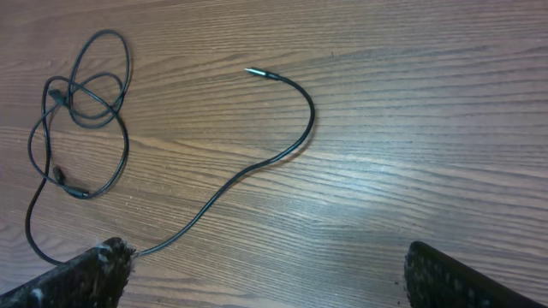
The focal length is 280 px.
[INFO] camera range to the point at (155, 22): 41.7 cm
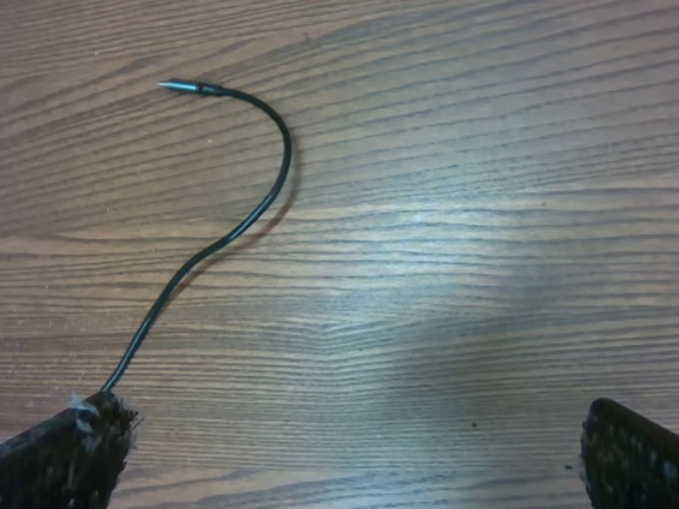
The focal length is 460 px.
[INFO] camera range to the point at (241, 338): 30.1 cm
